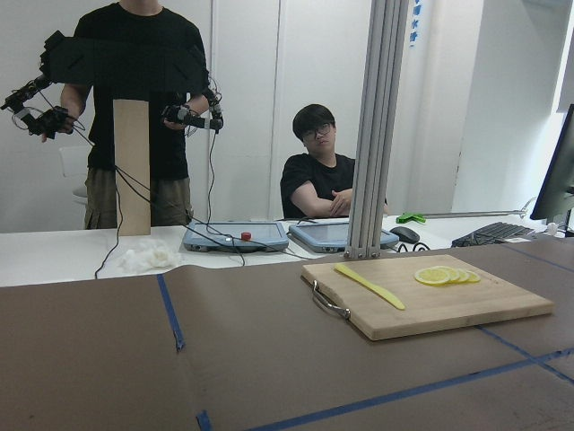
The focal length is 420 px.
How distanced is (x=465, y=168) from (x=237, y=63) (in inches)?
59.83

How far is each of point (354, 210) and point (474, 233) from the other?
33.18 inches

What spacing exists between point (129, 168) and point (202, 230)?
0.275m

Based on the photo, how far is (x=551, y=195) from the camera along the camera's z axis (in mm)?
1147

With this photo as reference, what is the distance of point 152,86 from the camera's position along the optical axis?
1184 mm

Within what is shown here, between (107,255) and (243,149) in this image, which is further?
(243,149)

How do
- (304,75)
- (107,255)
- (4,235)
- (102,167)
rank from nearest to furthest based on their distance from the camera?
1. (107,255)
2. (4,235)
3. (102,167)
4. (304,75)

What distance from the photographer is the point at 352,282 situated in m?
0.672

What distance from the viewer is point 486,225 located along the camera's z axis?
5.392 feet

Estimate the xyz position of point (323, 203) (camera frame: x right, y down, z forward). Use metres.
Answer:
(0.156, -0.063, 1.808)

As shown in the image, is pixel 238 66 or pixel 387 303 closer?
pixel 387 303

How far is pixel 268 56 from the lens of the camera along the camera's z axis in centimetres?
259.2

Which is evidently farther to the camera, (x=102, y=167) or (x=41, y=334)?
(x=102, y=167)

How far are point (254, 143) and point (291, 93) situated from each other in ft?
1.332

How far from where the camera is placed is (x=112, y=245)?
1.162 m

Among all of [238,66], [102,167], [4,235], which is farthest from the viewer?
[238,66]

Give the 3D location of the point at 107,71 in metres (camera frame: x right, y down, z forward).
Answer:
(-0.490, -0.398, 1.133)

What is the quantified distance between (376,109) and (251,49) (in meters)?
1.993

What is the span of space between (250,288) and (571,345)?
456mm

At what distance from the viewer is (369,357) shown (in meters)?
0.495

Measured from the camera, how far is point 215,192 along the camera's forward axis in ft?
8.738

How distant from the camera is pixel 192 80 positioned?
3.993 ft

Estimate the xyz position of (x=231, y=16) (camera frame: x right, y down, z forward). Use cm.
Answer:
(-32.6, -118.1, 244.7)
